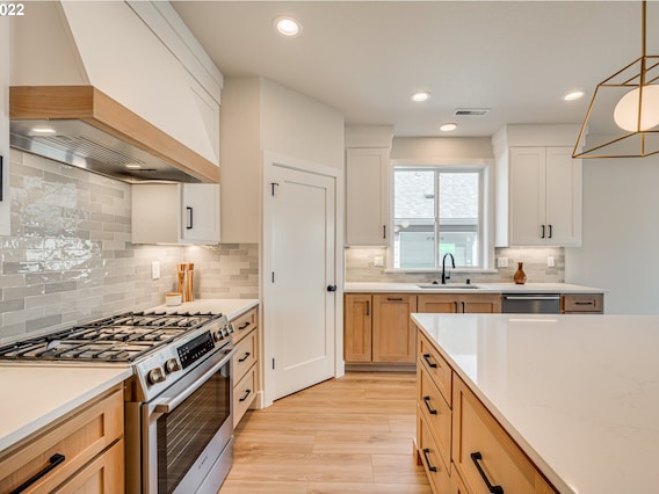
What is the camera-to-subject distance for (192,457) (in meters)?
1.47

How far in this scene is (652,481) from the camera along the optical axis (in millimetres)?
504

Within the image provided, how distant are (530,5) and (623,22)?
0.64m

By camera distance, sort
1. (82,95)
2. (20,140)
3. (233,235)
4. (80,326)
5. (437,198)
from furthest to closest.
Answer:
(437,198) > (233,235) > (80,326) > (20,140) > (82,95)

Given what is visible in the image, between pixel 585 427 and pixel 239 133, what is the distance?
2.70 m

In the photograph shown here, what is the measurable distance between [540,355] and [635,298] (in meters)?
3.80

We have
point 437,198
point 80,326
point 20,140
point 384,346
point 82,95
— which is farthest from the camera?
point 437,198

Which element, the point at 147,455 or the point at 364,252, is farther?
the point at 364,252

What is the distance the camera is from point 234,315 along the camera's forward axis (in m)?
2.11

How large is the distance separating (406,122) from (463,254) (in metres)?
1.75

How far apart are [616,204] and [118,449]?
16.3 feet

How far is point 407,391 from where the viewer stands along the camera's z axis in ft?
9.60

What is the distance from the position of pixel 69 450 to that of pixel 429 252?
12.1 ft

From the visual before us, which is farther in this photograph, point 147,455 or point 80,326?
point 80,326

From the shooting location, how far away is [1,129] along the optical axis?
1026mm

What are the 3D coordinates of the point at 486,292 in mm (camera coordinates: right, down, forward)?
(1609, 468, 3207)

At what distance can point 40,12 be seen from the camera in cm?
111

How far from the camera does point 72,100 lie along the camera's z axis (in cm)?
106

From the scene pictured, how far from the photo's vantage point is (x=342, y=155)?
3.23 metres

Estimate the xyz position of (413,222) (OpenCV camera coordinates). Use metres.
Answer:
(1.06, -0.31, 3.99)

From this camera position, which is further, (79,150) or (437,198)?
(437,198)

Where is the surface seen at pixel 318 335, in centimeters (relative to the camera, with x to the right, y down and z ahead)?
(-10, 84, 304)

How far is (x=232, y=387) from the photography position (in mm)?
1938
